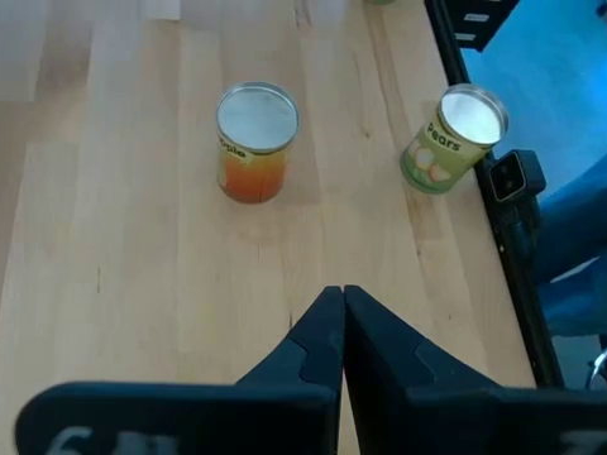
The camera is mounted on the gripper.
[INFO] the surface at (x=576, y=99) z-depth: 69.9in.
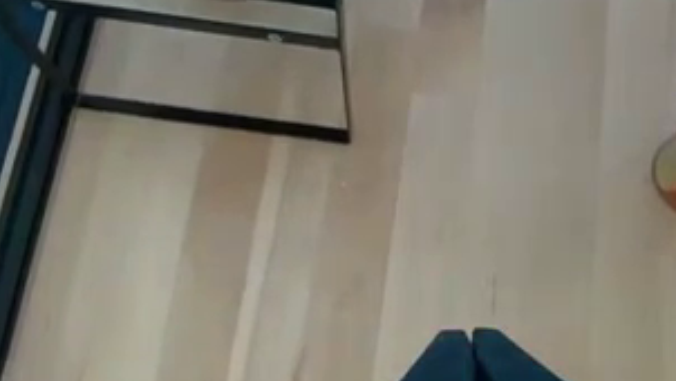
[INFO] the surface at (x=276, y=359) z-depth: 18.9in.
